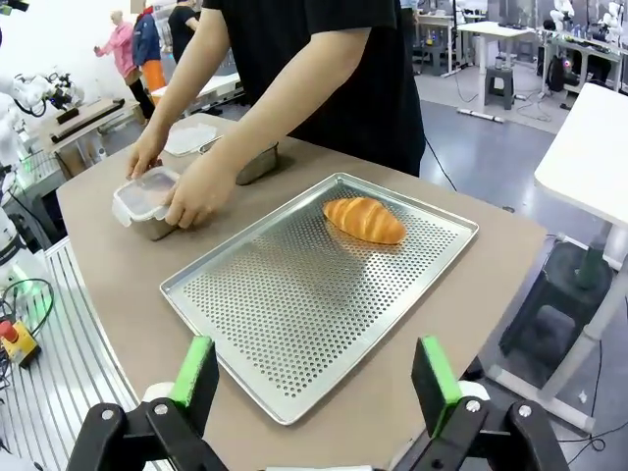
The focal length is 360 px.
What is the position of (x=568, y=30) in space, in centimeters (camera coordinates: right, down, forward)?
(306.6, -255.5, 292.2)

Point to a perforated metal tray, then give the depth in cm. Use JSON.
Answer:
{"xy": [293, 304], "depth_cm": 46.2}

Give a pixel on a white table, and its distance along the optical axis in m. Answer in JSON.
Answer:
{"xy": [599, 136], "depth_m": 0.733}

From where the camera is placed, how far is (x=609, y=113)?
86.7 cm

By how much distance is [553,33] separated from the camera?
2966 mm

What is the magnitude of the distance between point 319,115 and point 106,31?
14.056 feet

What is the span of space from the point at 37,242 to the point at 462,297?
2.27 meters

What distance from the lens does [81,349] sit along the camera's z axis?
611 millimetres

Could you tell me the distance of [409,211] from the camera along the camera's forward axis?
22.95 inches

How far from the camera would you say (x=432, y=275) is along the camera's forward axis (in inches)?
18.34

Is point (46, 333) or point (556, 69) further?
point (556, 69)

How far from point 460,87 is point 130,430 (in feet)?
15.09

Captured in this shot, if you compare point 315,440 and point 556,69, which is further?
point 556,69

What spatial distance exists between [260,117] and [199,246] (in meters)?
0.24

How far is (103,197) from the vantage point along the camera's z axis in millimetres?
809

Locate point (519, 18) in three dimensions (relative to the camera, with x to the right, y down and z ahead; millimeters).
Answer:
(2815, -3084, 3595)

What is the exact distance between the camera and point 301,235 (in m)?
0.57

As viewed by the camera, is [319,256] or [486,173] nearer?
[319,256]

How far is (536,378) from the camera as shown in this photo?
3.592ft
